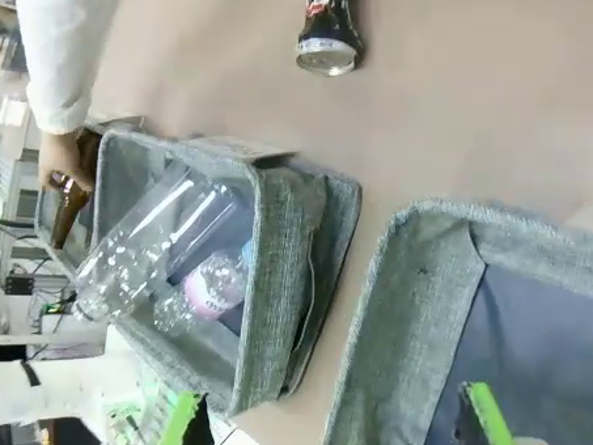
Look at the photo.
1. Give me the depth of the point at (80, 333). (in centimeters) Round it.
205 cm
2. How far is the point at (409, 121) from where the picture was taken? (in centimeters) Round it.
38 cm
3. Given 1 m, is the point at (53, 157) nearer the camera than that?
Yep
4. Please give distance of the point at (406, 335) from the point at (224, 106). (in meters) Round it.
0.35 m
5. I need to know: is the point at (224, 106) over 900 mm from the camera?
Nope
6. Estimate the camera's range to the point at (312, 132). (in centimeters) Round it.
45 cm
